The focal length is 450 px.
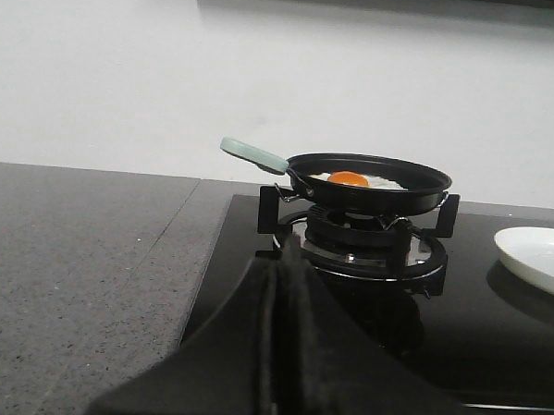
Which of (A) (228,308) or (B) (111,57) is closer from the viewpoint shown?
(A) (228,308)

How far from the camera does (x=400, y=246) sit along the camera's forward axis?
1.284 ft

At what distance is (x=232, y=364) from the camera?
70 mm

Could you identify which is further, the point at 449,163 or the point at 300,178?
the point at 449,163

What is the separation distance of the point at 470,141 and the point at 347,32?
0.266m

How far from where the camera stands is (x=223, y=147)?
0.375m

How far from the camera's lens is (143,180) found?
70.9cm

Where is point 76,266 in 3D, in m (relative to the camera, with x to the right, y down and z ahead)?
(-0.174, 0.051, 0.401)

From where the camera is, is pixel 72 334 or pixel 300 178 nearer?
pixel 72 334

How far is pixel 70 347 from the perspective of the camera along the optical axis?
0.293m

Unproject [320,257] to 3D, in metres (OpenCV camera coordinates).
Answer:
(0.040, 0.046, 0.423)

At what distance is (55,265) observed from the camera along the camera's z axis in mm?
400

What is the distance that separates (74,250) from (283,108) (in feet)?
1.302

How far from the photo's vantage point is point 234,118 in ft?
2.364

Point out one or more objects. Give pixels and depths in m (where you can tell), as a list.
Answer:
- pale green handle [252,152]: 0.377 m
- fried egg [356,180]

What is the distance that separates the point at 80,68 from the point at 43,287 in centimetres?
44.9

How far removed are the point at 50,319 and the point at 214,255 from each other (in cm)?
15.7

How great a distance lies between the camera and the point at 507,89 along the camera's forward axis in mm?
707
